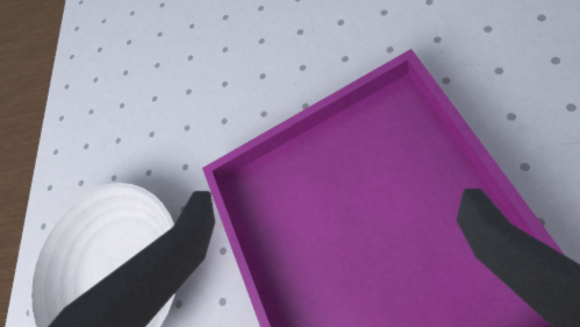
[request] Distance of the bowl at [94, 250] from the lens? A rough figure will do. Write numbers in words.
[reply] Twenty-nine centimetres
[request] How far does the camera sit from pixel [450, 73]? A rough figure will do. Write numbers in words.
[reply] Twenty-five centimetres
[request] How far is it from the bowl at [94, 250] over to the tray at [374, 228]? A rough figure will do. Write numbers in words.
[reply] Twenty centimetres
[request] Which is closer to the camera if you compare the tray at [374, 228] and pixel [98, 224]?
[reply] The tray at [374, 228]
